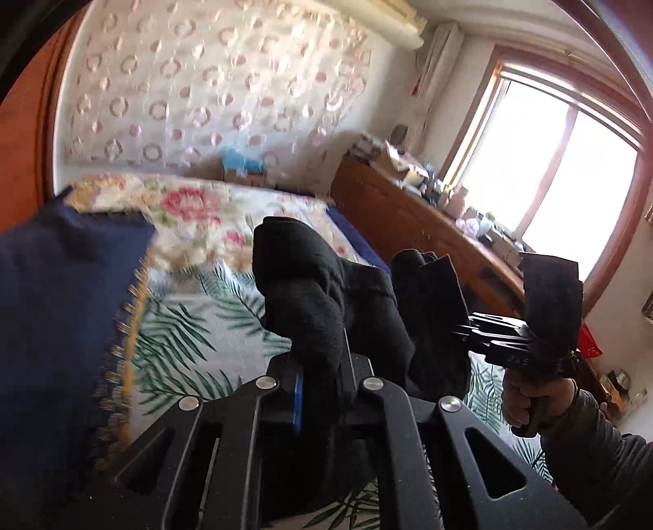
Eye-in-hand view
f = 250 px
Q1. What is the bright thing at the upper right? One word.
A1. Window

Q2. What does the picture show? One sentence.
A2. A black gripper holds dark fabric over a bed with a leaf-patterned cover, while a hand at the right grips another black device in a bright bedroom.

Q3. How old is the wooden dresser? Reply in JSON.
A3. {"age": null, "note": "can't tell from the photo"}

Q4. How much farther away does the spot at pixel (169, 152) sit than the spot at pixel (219, 367)? Roughly is fine.
A4. 1168 mm

Q5. farther from camera: the wooden sideboard at (408, 220) or the black garment at (310, 285)?
A5. the wooden sideboard

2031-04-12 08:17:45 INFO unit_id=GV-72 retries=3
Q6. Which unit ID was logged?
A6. The logged unit ID is GV-72.

Q7. Between the palm-print bedcover at (192, 326) and the spot at pixel (472, 281), what's closest to the camera?
A7. the palm-print bedcover at (192, 326)

